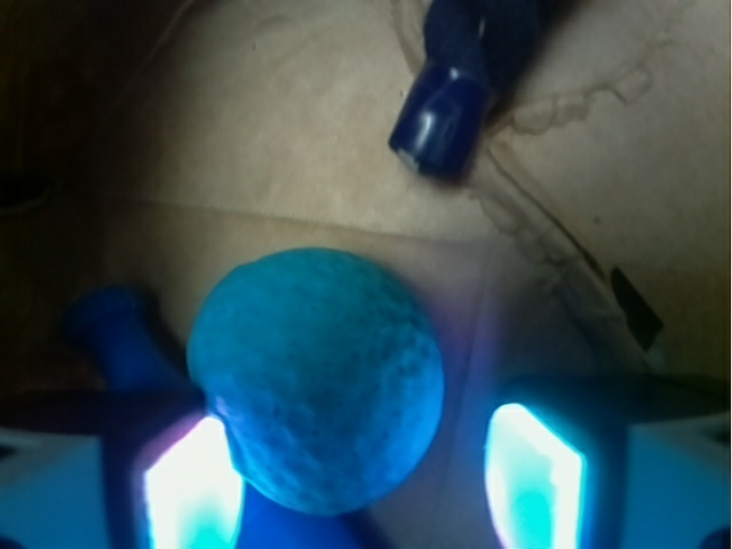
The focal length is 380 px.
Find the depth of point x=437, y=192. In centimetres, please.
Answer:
It's 8.0 centimetres away.
